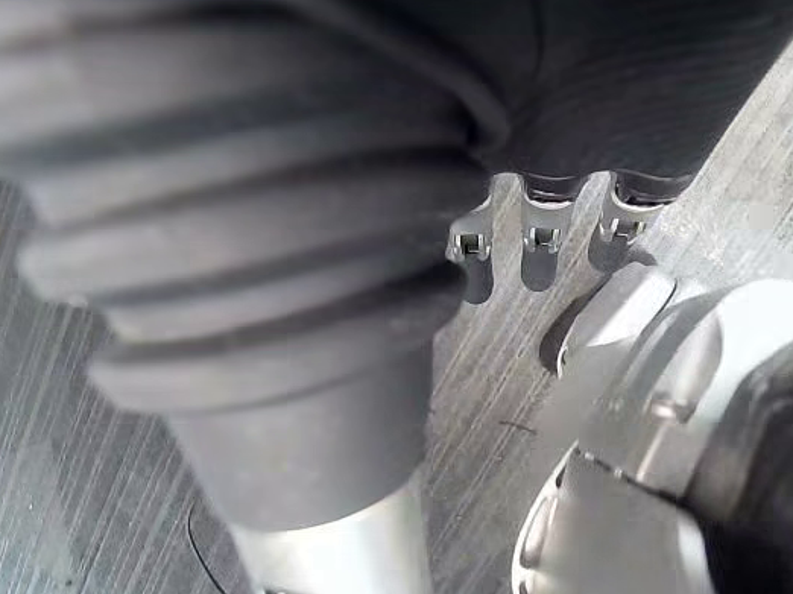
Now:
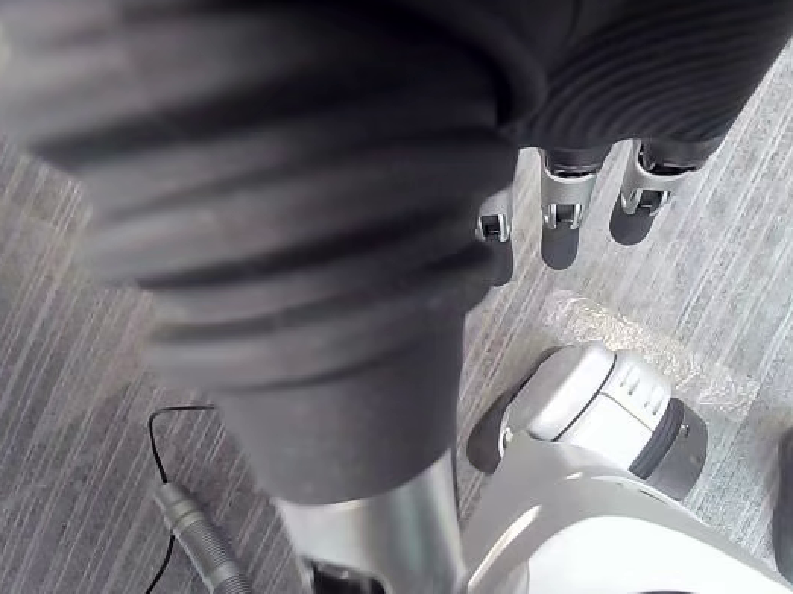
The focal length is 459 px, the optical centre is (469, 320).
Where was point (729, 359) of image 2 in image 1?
out of view
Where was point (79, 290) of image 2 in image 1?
hidden
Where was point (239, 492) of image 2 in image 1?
hidden
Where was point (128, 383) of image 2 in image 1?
hidden
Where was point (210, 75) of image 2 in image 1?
on the gripper
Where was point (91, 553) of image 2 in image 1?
hidden
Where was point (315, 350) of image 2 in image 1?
moved
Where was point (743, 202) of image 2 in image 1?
out of view
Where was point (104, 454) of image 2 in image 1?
hidden
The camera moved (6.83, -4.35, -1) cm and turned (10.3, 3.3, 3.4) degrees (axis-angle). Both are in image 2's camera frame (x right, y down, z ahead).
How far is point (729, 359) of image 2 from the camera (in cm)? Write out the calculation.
In image 1: out of view, so can't triangulate
Estimated depth: about 60.0 cm
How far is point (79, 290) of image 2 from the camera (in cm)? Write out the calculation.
In image 1: hidden, so can't triangulate
Estimated depth: about 69.6 cm
